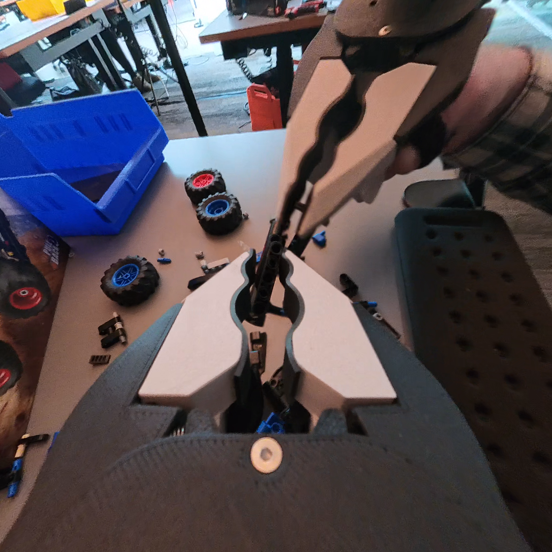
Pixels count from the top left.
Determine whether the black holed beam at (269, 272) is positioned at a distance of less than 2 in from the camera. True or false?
False.
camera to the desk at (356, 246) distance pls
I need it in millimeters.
278 mm.
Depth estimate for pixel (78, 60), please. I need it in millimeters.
Around 2313 mm.
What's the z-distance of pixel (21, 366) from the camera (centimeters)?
Pixel (21, 366) sits about 22.3 cm away.
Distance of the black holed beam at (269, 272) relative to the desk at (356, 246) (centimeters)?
Best guess: 17.5 cm.
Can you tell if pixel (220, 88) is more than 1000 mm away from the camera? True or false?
True.
